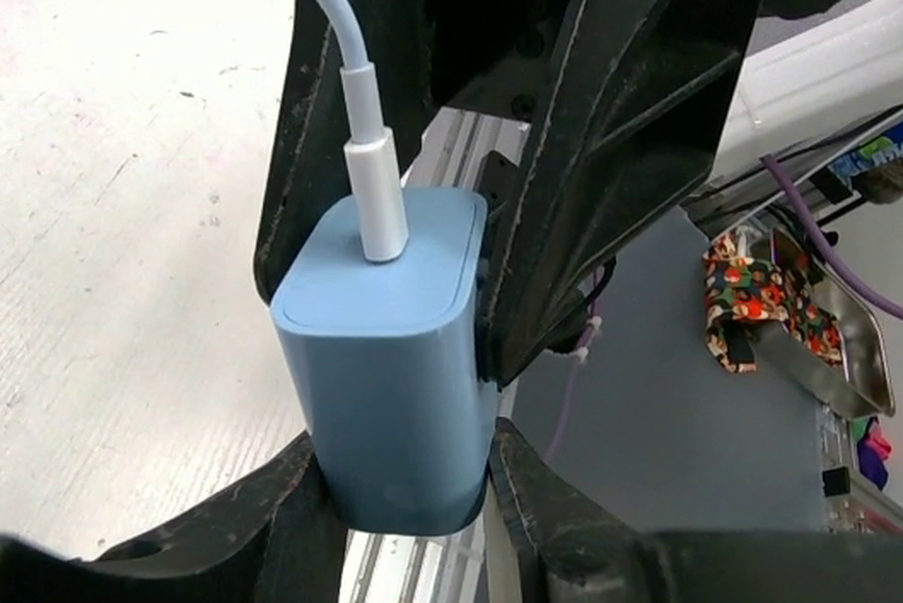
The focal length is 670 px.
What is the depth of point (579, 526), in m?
0.084
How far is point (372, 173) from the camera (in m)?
0.093
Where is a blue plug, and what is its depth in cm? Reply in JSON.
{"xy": [376, 335], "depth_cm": 8.6}
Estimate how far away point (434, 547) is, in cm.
40.8
